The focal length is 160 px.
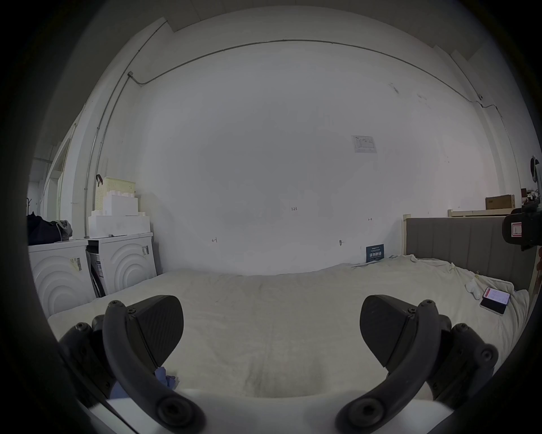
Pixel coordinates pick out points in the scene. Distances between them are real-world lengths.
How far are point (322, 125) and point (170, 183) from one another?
56.80 inches

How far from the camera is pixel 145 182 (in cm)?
130.7

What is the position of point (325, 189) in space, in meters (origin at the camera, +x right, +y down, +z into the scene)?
(0.408, -0.211, 1.157)

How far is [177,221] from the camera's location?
1.259 meters

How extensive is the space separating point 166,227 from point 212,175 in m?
0.658

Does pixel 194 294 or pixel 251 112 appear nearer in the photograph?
pixel 194 294

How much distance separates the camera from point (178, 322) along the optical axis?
0.070m

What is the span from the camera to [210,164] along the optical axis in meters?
1.237

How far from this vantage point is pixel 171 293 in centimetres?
71.8

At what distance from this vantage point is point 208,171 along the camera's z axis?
1.238 m

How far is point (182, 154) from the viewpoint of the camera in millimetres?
1267

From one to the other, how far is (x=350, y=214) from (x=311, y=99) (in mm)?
1085

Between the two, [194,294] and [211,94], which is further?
[211,94]

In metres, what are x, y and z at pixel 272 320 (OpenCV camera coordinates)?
(0.003, 0.388, 0.526)

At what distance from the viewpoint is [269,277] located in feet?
3.428

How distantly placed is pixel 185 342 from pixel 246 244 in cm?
86.4

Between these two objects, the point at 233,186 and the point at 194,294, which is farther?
the point at 233,186

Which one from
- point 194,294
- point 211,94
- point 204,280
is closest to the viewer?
point 194,294

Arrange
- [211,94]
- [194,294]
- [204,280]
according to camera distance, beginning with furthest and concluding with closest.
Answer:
[211,94] → [204,280] → [194,294]

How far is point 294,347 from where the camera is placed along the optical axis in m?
0.369

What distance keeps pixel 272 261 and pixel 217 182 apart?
760 millimetres

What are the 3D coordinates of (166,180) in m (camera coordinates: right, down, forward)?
(-0.994, -0.351, 1.278)

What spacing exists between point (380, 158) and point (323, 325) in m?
1.341
